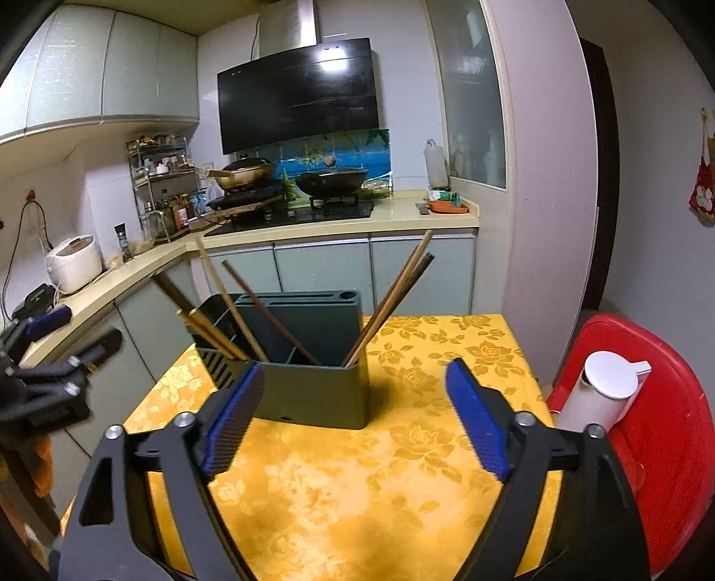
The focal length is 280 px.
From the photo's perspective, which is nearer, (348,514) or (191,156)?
(348,514)

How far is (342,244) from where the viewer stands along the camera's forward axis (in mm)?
976

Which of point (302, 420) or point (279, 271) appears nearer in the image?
point (302, 420)

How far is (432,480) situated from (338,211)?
3.475 feet

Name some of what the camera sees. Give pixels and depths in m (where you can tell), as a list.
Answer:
- yellow tablecloth (357, 491): 0.245 m
- red plastic chair (661, 429)
- rice cooker (74, 264)
- dark green utensil holder (309, 393): 0.303 m
- white dispenser bottle (599, 393)
- kitchen counter (312, 228): 0.952 m

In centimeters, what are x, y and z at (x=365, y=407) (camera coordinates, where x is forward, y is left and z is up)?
(33.0, -1.3, -14.6)

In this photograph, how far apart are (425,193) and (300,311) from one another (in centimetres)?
129.1

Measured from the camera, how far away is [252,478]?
0.857 ft

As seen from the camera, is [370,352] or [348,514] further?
[370,352]

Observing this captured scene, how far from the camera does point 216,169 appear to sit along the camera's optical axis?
1.41 metres

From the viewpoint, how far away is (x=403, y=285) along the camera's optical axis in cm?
23.8

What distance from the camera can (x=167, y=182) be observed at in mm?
1208

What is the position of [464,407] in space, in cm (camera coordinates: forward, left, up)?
(8.8, -4.0, -4.1)

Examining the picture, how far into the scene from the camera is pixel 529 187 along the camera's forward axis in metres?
0.56

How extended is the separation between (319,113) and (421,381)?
4.201 ft

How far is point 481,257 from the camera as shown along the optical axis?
2.917 feet

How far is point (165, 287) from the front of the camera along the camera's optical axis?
207mm

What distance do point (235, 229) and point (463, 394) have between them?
1.19m
